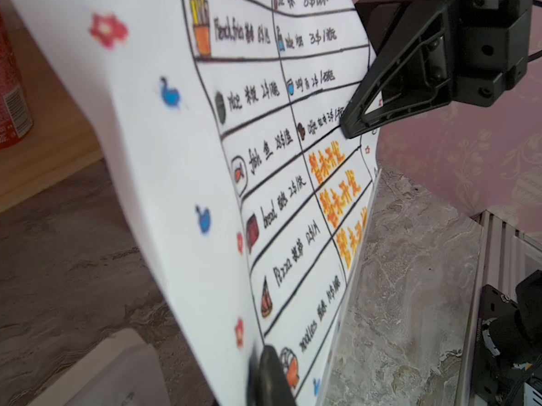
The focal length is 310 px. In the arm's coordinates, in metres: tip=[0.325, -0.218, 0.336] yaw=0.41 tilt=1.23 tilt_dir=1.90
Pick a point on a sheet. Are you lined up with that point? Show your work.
Sheet: pixel (191, 20)
Where the gripper would land if lowered vertically: (254, 359)
Offset right in the picture ~ -0.033 m
Offset up in the picture ~ 0.054 m
Picture right, in the arm's axes = (cos(yaw), sin(yaw)) = (cos(0.41), sin(0.41)) = (0.917, 0.399)
Picture up, in the arm's axes = (-sin(yaw), cos(yaw)) = (-0.399, 0.917)
Move = offset right * picture right + offset up * picture up = -0.033 * (0.917, 0.399) + 0.054 * (-0.399, 0.917) = (-0.052, 0.036) m
Goal = tip + move = (0.325, -0.218) + (-0.052, 0.036) = (0.273, -0.182) m
Length of the move = sqrt((-0.052)**2 + 0.036**2) = 0.063 m
Lined up (within 0.02 m)? 0.063 >= 0.02, so no
